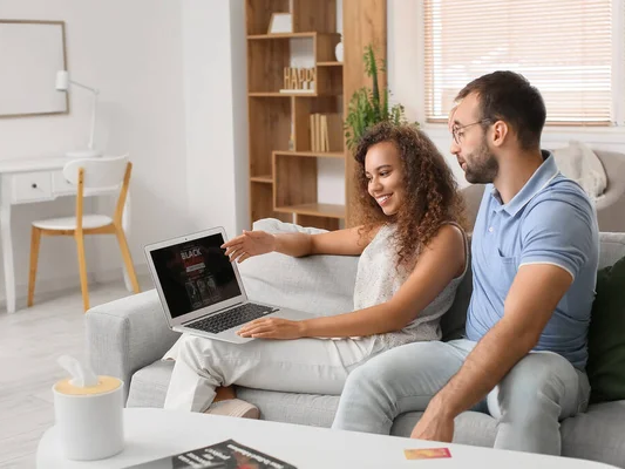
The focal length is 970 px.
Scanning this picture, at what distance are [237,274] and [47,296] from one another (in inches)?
129

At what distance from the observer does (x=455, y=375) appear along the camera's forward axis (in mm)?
1948

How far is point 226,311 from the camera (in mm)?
2602

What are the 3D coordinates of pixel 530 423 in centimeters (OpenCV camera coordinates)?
(43, 37, 191)

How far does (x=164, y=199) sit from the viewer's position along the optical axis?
6.40 metres

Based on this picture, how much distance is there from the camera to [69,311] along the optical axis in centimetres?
527

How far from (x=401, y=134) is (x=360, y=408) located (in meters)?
0.81

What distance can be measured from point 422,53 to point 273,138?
4.09 ft

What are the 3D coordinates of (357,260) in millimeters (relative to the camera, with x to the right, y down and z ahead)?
(126, 75, 2751)

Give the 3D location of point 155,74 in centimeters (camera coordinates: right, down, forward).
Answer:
(-101, -103, 626)

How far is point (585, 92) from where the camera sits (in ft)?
16.3

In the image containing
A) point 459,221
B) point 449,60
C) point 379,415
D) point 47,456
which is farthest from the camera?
point 449,60

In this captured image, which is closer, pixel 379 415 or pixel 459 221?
pixel 379 415

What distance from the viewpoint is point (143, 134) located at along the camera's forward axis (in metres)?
6.22

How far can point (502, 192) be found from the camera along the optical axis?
225 centimetres

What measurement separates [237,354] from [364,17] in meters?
3.54

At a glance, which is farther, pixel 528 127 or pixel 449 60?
pixel 449 60

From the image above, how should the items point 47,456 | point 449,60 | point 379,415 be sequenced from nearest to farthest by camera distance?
point 47,456 → point 379,415 → point 449,60

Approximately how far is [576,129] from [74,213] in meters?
2.97

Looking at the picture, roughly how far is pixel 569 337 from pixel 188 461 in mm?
967

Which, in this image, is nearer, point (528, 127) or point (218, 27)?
point (528, 127)

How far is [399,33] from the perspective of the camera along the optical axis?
5539 millimetres

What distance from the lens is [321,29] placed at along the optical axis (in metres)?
5.96
